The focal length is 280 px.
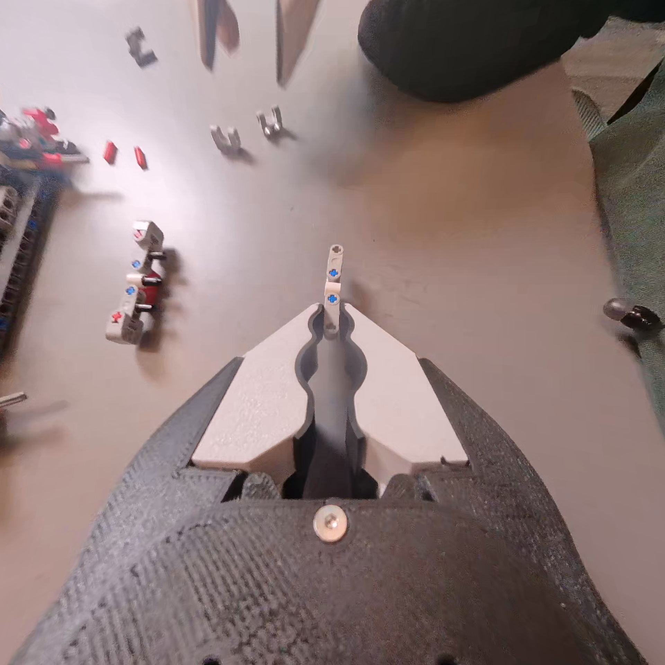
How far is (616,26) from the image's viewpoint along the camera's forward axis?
1.436m

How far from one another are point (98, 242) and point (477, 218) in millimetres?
247

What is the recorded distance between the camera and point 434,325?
16.4cm

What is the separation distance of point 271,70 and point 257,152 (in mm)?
87

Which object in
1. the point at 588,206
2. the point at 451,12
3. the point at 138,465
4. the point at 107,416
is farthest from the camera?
the point at 451,12

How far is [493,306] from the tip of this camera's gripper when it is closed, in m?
0.098

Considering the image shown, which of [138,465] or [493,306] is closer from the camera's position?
[138,465]

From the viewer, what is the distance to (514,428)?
5.80 inches

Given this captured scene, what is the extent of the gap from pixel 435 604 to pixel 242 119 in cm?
27.5

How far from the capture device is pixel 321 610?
0.133ft

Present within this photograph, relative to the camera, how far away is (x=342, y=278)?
172 mm

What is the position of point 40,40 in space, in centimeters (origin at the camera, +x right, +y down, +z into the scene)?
(-24.4, -24.4, 23.3)

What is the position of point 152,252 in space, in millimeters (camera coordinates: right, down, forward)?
(-103, -46, 160)

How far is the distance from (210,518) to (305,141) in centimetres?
23.3

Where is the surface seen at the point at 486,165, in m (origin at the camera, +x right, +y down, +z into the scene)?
(0.111, -0.120, 0.200)

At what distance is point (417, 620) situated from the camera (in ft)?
0.131

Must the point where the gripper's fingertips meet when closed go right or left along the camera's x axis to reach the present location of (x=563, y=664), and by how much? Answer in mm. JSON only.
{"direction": "right", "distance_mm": 30}

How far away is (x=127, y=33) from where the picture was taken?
23.6 centimetres

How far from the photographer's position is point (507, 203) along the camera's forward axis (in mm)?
191

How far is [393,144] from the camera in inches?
8.06

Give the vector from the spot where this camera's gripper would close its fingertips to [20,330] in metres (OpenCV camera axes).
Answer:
(-0.178, 0.013, 0.006)

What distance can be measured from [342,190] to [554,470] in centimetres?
20.5

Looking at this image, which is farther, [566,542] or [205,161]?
[205,161]

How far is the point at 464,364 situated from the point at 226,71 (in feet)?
0.942

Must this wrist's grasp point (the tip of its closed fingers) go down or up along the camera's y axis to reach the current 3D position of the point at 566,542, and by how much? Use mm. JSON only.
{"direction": "down", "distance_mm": 53}

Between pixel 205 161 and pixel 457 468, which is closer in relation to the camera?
pixel 457 468

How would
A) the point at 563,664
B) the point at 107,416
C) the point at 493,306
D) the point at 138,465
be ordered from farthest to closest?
the point at 493,306 > the point at 107,416 > the point at 138,465 > the point at 563,664
